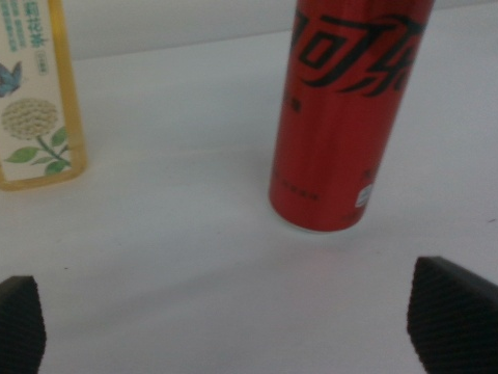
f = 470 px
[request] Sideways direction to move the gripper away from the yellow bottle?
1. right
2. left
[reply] 1
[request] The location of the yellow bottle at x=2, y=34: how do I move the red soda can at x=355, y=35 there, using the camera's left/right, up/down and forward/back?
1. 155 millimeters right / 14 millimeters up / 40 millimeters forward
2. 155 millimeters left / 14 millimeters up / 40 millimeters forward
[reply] 2
